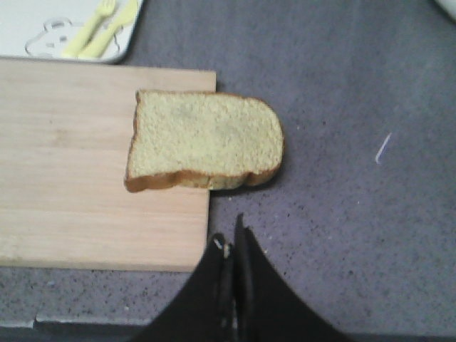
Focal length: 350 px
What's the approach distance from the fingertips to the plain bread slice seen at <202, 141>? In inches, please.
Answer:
Estimated 8.2 inches.
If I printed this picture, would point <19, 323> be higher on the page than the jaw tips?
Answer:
No.
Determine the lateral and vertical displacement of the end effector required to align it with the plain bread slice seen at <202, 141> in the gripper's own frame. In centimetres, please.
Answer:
The gripper should go 2.6 centimetres left and 2.3 centimetres down.
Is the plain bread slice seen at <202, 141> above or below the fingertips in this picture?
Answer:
In the picture, the plain bread slice seen at <202, 141> is above the fingertips.
